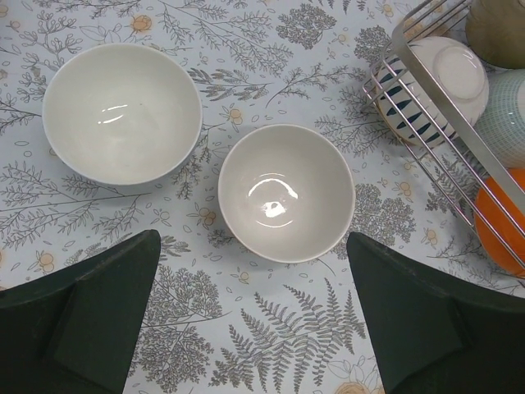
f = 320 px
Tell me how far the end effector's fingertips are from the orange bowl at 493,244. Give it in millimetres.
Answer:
299mm
